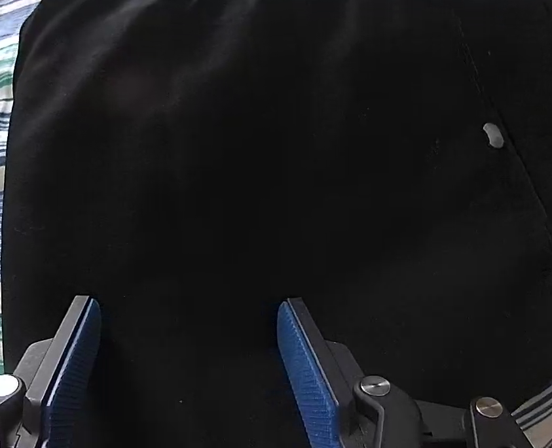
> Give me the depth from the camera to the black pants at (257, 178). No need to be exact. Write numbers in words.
Fourteen centimetres
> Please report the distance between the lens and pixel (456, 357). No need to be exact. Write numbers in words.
Thirteen centimetres
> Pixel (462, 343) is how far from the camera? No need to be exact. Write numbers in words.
Thirteen centimetres
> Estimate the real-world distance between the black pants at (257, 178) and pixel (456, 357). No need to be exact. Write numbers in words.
Nine centimetres
